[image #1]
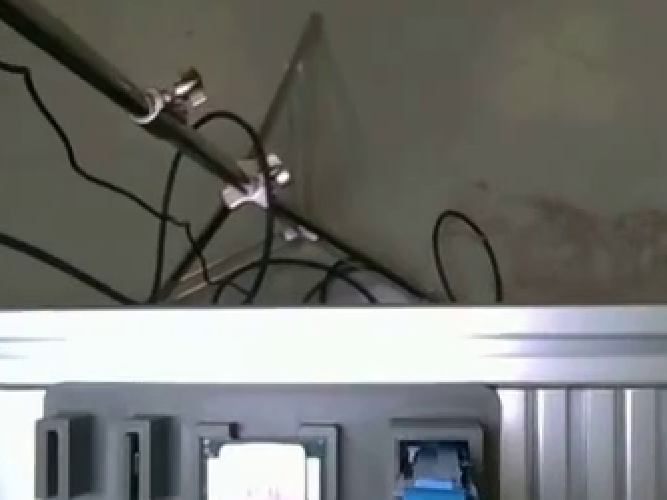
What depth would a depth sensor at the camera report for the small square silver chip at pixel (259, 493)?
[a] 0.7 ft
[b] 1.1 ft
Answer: b
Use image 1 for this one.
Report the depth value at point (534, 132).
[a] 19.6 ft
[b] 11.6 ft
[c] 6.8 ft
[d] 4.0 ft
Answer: d
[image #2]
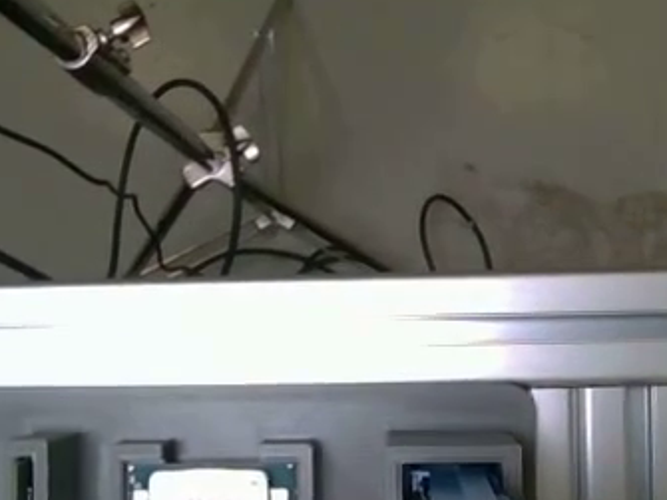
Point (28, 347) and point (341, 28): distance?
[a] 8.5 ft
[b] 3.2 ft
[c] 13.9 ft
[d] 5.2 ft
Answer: b
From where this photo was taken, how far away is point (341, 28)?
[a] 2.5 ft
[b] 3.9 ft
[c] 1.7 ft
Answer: b
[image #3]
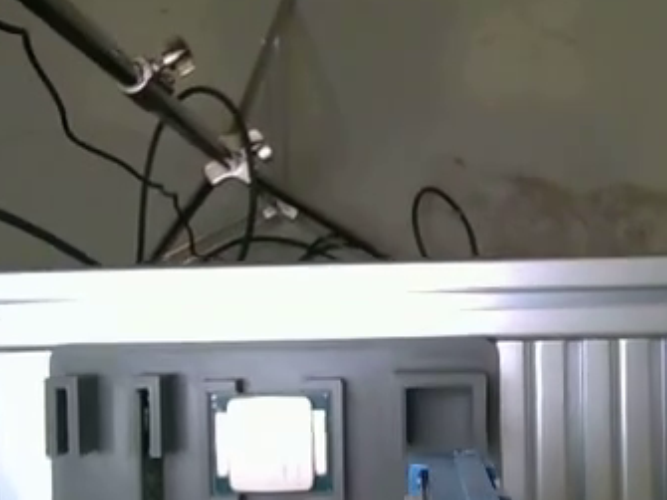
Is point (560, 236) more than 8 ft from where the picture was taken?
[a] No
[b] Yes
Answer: a
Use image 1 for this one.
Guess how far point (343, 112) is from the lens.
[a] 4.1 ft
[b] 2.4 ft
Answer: a
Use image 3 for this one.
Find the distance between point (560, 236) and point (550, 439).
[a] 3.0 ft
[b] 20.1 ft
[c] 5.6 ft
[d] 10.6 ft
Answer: a
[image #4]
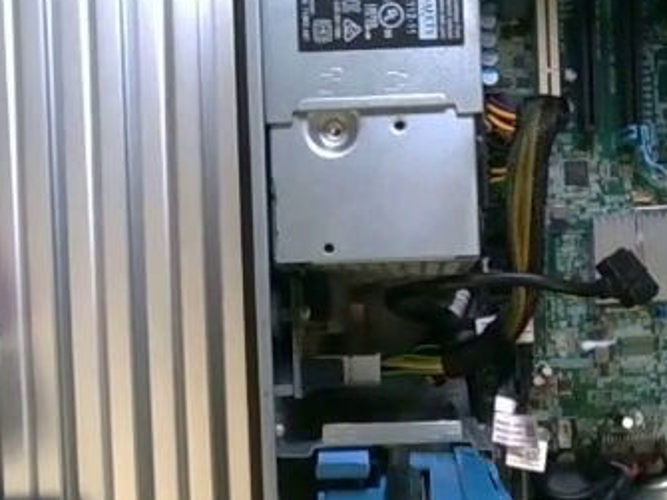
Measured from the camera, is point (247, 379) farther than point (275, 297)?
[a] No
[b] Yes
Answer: b
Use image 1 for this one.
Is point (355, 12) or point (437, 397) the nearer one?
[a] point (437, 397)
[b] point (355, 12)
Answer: a
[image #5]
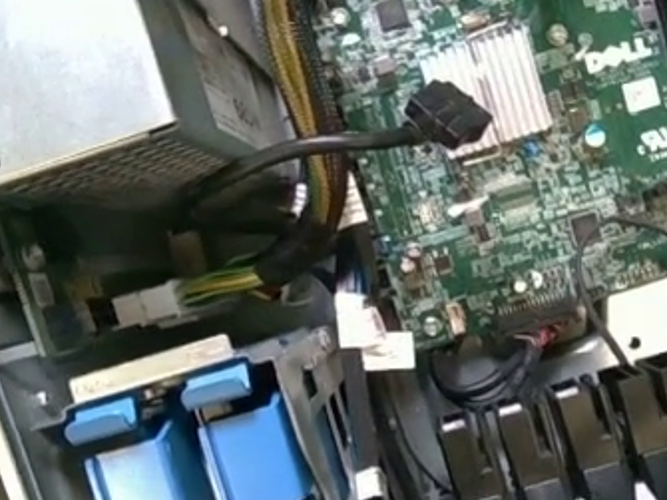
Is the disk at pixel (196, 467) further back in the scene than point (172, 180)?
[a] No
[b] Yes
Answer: a
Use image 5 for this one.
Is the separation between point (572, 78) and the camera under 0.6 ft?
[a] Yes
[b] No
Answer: b
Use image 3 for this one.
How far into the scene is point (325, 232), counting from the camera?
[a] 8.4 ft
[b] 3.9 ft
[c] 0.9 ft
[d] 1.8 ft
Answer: b
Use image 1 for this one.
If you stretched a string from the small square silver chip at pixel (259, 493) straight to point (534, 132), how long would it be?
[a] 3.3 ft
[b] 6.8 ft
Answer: a
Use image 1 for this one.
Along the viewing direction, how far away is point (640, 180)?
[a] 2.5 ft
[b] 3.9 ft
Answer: b
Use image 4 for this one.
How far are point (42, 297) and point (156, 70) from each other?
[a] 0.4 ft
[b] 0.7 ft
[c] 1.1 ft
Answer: a
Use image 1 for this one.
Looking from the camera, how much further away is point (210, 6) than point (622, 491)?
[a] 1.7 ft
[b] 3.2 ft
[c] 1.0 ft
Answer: b
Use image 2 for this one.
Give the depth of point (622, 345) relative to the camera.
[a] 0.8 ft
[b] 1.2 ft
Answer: a
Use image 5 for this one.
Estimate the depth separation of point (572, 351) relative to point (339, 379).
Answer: 0.2 ft.
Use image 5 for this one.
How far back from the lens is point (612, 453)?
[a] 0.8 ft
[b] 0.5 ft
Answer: a
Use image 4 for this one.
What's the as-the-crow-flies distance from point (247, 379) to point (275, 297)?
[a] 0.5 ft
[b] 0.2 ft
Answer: a
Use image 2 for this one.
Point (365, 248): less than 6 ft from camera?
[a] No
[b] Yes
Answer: b
